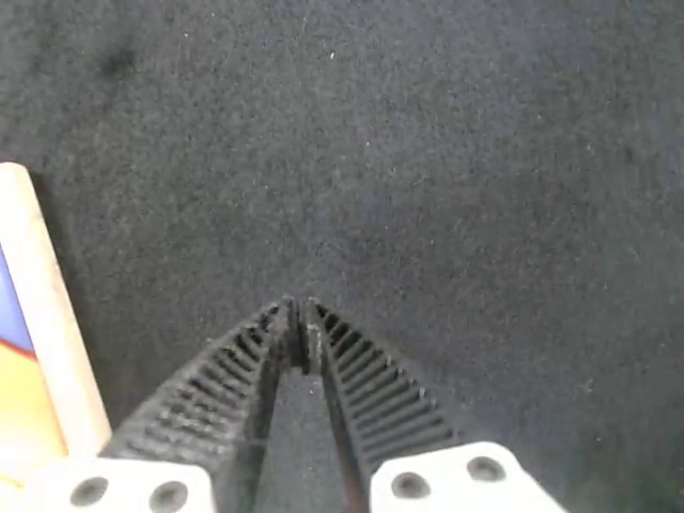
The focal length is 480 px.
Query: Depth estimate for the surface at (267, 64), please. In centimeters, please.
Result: 15.3 cm
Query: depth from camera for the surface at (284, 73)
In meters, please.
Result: 0.153 m
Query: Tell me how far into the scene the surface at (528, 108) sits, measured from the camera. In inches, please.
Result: 5.9 in
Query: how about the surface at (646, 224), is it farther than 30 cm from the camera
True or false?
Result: False
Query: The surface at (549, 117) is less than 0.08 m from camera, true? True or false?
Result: False
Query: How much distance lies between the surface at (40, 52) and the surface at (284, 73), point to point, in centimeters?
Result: 7.9 cm
